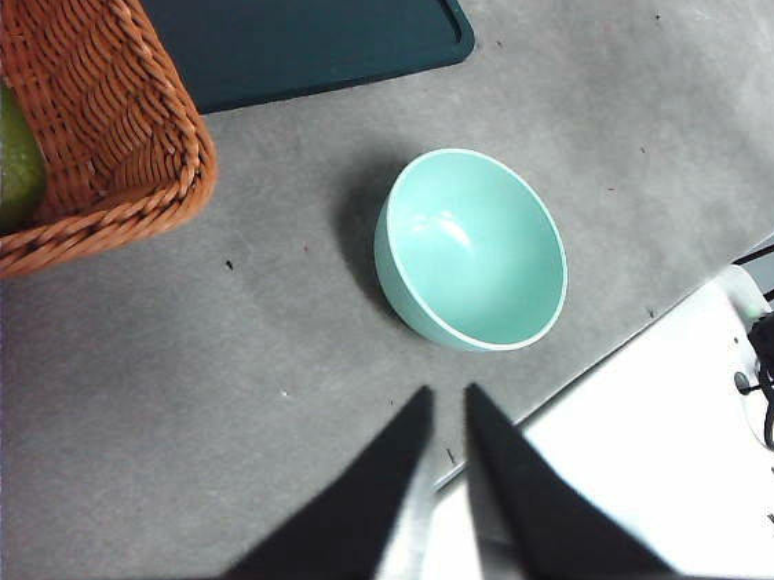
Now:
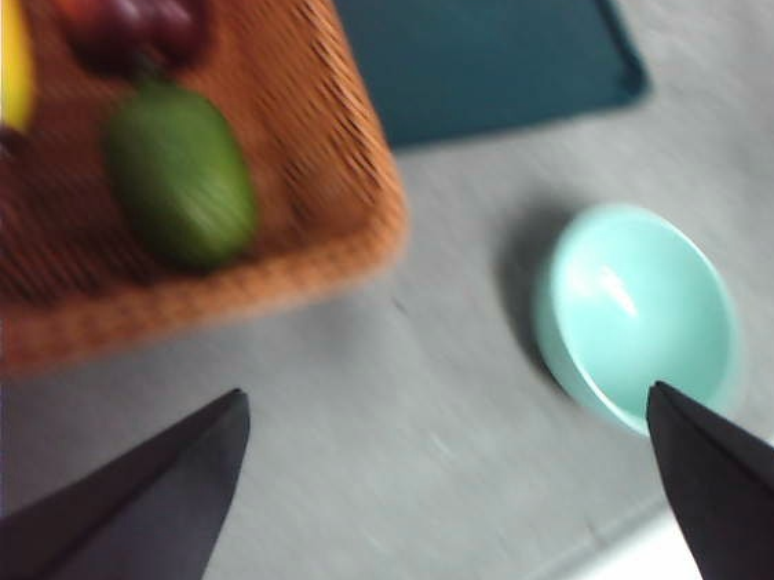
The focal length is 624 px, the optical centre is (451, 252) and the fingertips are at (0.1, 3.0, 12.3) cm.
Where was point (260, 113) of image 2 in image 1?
[48, 74]
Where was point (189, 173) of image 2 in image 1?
out of view
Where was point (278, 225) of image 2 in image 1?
[77, 189]
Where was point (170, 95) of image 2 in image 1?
out of view
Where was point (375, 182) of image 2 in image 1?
[176, 128]
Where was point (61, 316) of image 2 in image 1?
out of view
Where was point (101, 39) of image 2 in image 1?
out of view
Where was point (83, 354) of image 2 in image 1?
out of view
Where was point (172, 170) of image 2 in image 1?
out of view
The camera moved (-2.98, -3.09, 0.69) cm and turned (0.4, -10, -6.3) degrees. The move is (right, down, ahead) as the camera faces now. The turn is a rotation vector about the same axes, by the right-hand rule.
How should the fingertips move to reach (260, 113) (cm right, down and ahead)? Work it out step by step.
In image 1: (48, 74)
Lens distortion: small
Corrected for the turn = (48, 74) rotated by (-0.4, 10, 6.3) degrees = (207, 60)
Parallax in x = 207 - 260 = -53 px
Pixels from centre = 207 - 451 = -244 px
Depth = (focal length · move right - pixels from centre · move ahead) / parallax = (624 · (-2.98) - (-244) · 0.69) / (-53) = (-1859.52 - (-168.36)) / (-53) = -1691.16 / (-53) = 31.9 cm
Right of the camera = (x - centre x) · depth / focal length = (260 - 451) · 31.9 / 624 = -9.8 cm
Down from the camera = (y - centre y) · depth / focal length = (113 - 252) · 31.9 / 624 = -7.1 cm
From the fingertips = (right, down, depth) - fingertips = (-9.8, -7.1, 31.9) - (0.1, 3.0, 12.3) = (-9.9, -10.1, 19.6) cm
Would closing now pinch that exact spot? no
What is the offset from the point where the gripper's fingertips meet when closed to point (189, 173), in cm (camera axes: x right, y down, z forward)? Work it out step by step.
In image 1: out of view, so can't triangulate
Estimated depth ≈ 24.6 cm
Right of the camera = (x - centre x) · depth / focal length = (189 - 451) · 24.6 / 624 = -10.3 cm
Down from the camera = (y - centre y) · depth / focal length = (173 - 252) · 24.6 / 624 = -3.1 cm
From the fingertips = (right, down, depth) - fingertips = (-10.3, -3.1, 24.6) - (0.1, 3.0, 12.3) = (-10.4, -6.1, 12.3) cm
Would closing now pinch that exact spot? no
